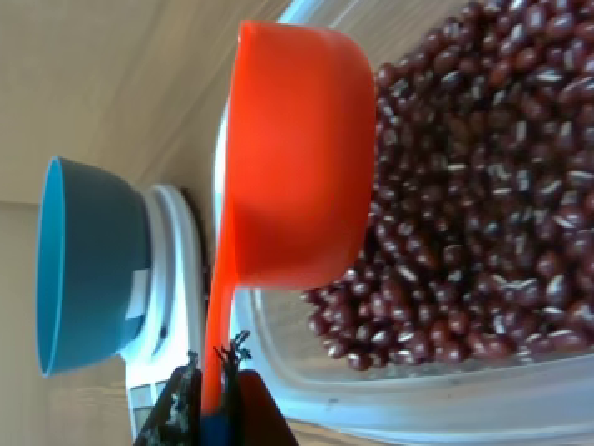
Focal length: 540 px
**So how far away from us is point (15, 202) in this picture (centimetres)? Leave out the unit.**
107.7

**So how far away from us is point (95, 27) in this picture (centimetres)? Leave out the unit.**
56.8

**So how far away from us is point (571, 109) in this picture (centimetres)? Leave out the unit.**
13.0

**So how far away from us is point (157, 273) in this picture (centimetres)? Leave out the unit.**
37.3

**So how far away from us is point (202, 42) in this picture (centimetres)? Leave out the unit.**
42.9

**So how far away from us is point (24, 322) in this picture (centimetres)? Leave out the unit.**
107.6

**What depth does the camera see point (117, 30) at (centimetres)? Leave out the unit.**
57.6

